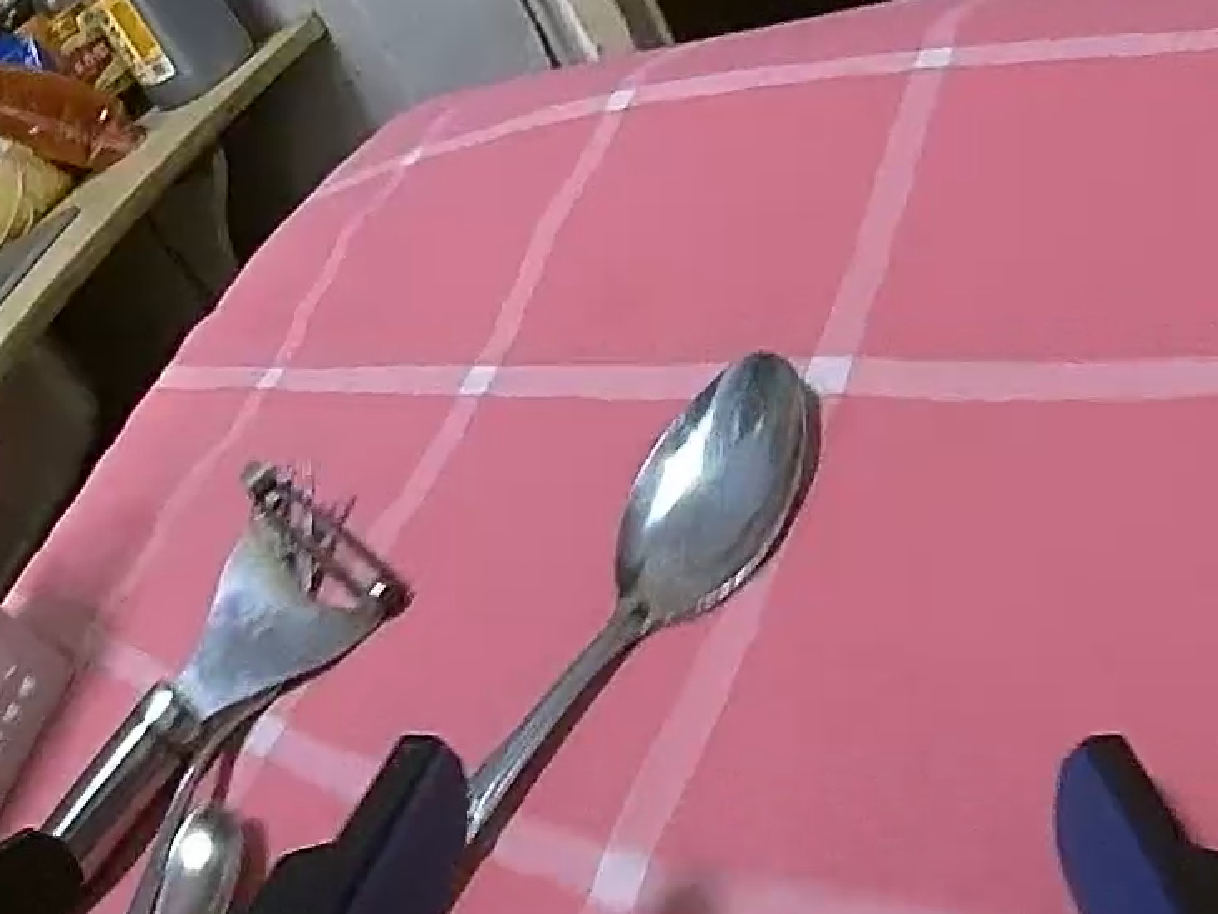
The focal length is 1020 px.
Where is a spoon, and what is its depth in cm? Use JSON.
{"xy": [680, 550], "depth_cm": 17.8}
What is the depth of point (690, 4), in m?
0.786
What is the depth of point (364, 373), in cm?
27.6
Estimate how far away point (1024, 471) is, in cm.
16.6
